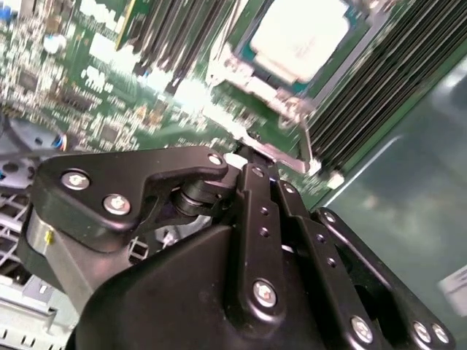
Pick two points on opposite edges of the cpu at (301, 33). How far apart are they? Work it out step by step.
Physical size ≈ 4.3 cm
Endpoints: (267, 12), (332, 52)
Size in the image = √((332 - 267)² + (52 - 12)²) = 76 px
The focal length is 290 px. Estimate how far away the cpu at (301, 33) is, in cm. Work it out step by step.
Distance = focal length × physical size / size in the image = 290 × 4.3 / 76 = 16.4 cm
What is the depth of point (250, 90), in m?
0.181
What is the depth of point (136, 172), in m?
0.085
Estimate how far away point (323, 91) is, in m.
0.182
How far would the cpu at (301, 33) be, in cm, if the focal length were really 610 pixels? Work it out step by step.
Distance = focal length × physical size / size in the image = 610 × 4.3 / 76 = 34.5 cm
